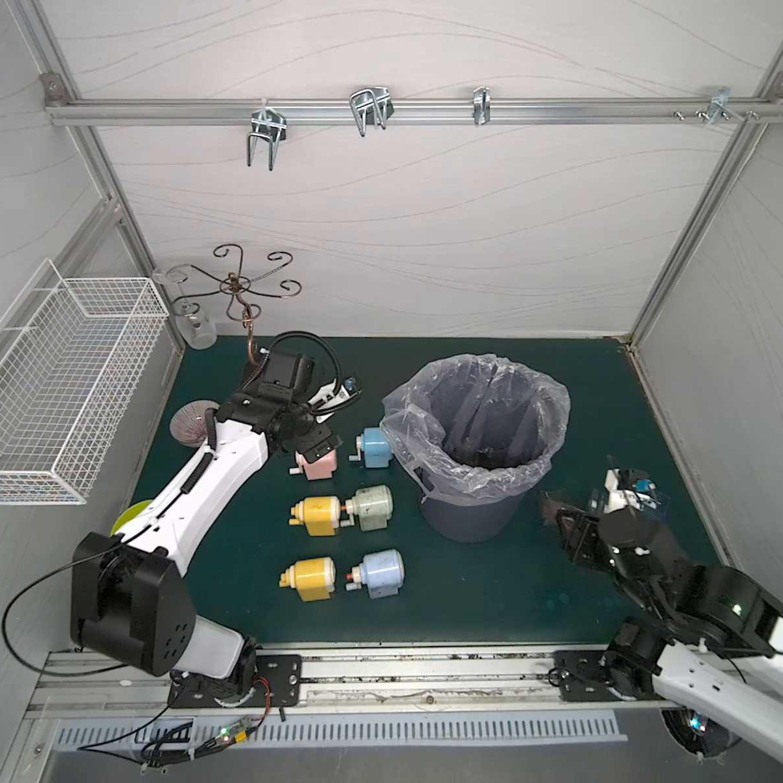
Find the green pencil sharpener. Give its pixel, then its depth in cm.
(373, 506), 85.9 cm
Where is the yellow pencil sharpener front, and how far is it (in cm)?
(314, 579), 77.4 cm
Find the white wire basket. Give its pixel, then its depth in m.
(35, 417), 0.696 m
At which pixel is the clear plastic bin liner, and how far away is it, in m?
(466, 427), 0.876 m
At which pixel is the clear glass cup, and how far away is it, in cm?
(192, 324), 99.2 cm
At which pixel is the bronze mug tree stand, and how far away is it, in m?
(241, 290), 0.889 m
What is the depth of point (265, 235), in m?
1.04
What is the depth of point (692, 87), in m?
0.82
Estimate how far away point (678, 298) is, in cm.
112.3
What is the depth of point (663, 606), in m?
0.51
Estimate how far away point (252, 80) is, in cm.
80.8
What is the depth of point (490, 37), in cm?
75.9
